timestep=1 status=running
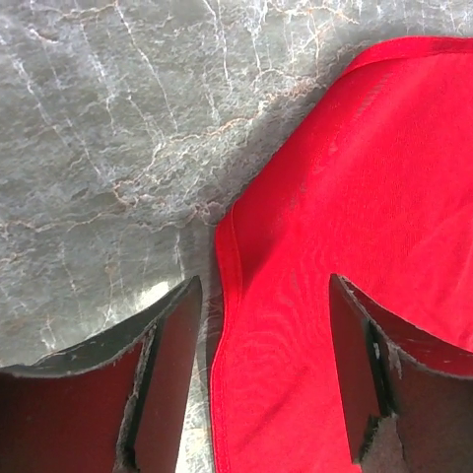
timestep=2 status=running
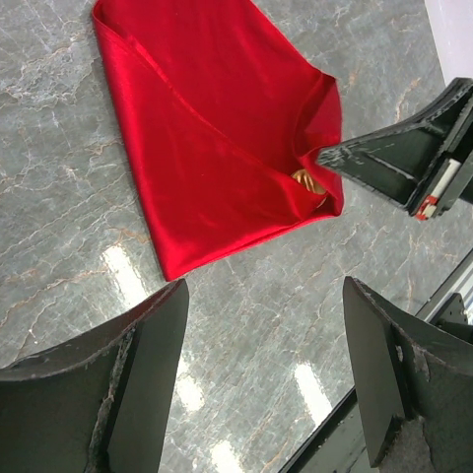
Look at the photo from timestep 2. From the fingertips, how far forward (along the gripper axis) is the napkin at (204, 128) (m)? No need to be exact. 0.24 m
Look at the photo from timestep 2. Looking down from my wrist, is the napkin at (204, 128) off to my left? Yes
